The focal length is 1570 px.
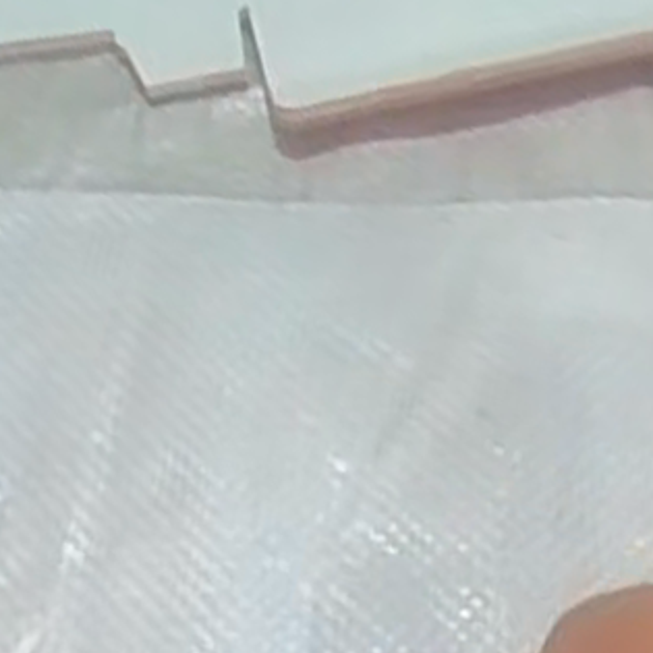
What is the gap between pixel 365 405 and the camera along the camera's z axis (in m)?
0.37

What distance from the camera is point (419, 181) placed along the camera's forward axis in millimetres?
418

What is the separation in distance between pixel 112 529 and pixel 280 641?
0.05 meters

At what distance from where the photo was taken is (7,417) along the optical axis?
379mm

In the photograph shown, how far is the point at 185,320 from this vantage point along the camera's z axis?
15.46 inches

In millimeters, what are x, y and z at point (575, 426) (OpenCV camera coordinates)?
(58, 23, 367)

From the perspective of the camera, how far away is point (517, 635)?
343 mm

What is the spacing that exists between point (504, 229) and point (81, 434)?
0.12 m

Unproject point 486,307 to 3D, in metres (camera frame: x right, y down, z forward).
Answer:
(0.039, -0.005, 0.386)

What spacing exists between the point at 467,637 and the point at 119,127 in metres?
0.18

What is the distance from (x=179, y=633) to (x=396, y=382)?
7.8cm

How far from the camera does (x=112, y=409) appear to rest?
38.0 centimetres

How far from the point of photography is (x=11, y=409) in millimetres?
380

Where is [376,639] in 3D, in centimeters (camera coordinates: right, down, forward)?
(1.1, 6.7, 34.5)

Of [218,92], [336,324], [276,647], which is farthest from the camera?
[218,92]

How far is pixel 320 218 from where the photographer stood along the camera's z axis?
0.41m

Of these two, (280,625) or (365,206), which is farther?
(365,206)

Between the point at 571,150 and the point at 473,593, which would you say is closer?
the point at 473,593

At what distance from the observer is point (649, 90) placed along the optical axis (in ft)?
1.40

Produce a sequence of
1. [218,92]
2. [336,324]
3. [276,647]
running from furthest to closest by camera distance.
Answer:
[218,92]
[336,324]
[276,647]

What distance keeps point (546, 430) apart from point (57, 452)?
115 mm

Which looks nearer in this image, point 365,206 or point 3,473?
point 3,473

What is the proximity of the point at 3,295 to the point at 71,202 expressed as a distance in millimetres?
32
